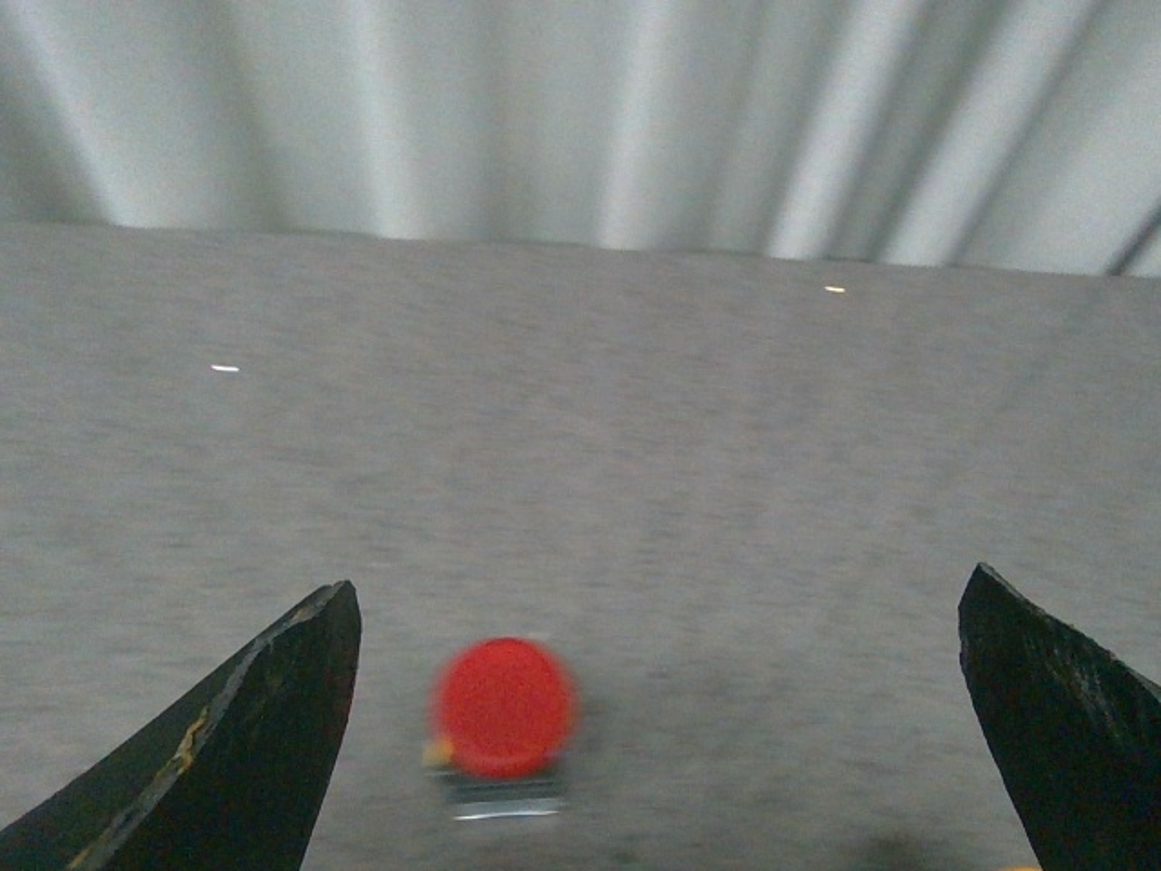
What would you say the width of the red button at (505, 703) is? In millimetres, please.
approx. 37mm
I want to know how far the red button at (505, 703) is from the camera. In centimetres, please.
approx. 19.4cm
